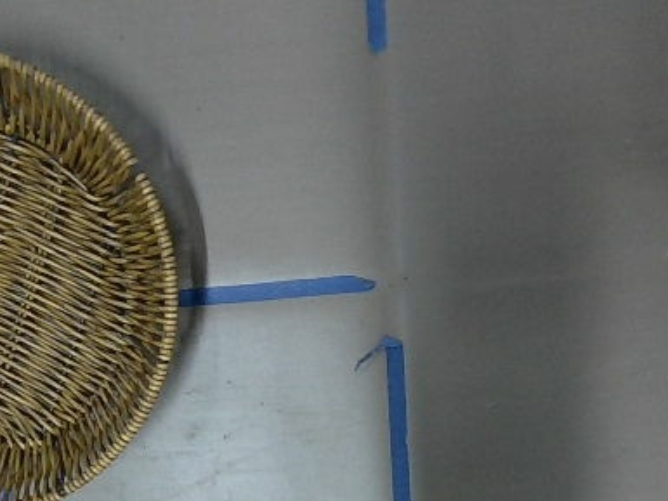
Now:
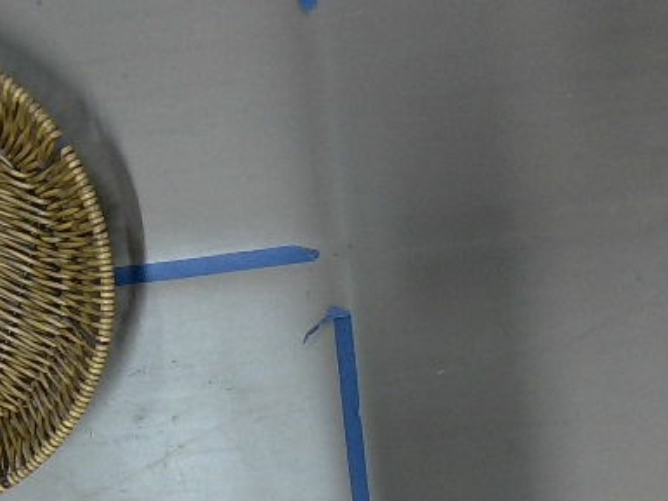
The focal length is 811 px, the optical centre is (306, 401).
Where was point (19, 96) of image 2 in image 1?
[100, 124]
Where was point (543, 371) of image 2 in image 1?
[590, 409]
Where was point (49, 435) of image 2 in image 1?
[106, 448]
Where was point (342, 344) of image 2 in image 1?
[393, 372]
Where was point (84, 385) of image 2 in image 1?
[142, 401]
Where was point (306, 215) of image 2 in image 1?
[363, 247]
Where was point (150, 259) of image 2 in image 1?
[211, 283]
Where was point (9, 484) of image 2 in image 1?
[65, 493]
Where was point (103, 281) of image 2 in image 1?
[167, 302]
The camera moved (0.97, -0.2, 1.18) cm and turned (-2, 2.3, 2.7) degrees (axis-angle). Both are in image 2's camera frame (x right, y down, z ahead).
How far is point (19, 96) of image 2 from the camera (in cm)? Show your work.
Same point in image 1: (100, 124)
Lens distortion: small
With the camera's turn undone = (100, 124) rotated by (2, -2.3, -2.7) degrees = (48, 100)
Parallax in x = 48 - 19 = 29 px
Pixels from centre = 48 - 306 = -258 px
Depth = (focal length * move right - pixels from centre * move ahead) / parallax = (811 * 0.97 - (-258) * 1.18) / 29 = (786.67 - (-304.44)) / 29 = 1091.11 / 29 = 37.6 cm
